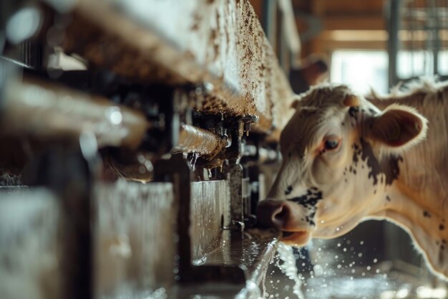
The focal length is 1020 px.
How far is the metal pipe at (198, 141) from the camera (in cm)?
208.8
